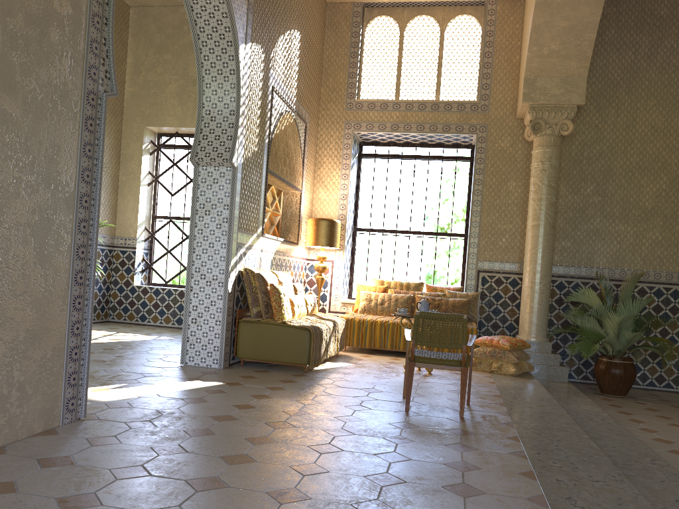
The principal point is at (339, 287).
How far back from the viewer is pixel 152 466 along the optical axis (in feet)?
14.5

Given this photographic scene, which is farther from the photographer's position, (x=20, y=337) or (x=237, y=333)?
(x=237, y=333)

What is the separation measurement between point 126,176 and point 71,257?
33.6 feet

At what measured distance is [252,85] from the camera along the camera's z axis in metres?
9.45

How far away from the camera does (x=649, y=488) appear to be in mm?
5354

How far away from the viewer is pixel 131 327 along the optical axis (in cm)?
1415

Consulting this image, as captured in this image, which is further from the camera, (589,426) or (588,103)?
(588,103)

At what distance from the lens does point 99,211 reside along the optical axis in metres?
5.60

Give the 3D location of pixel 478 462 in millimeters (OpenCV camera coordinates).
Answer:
(1215, 1537, 5135)

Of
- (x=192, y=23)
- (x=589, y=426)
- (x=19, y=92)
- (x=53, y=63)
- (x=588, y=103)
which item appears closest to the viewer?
(x=19, y=92)

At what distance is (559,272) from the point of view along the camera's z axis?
12.8m

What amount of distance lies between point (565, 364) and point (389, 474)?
9.34 metres

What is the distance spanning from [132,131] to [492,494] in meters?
13.3

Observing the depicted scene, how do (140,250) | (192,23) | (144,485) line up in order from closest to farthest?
(144,485), (192,23), (140,250)

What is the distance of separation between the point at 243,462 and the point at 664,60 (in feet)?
41.1

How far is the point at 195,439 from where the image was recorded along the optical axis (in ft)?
17.1

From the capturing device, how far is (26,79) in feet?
15.1

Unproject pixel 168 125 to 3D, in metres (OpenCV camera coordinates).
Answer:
(-4.24, -4.02, 14.58)

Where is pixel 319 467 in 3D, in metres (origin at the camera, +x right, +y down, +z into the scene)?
(-0.16, 1.44, 4.70)

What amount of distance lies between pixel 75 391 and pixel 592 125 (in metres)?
11.6

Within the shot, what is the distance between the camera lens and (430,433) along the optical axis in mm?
6048

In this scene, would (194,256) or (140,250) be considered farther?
(140,250)

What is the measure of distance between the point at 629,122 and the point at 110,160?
39.3 ft
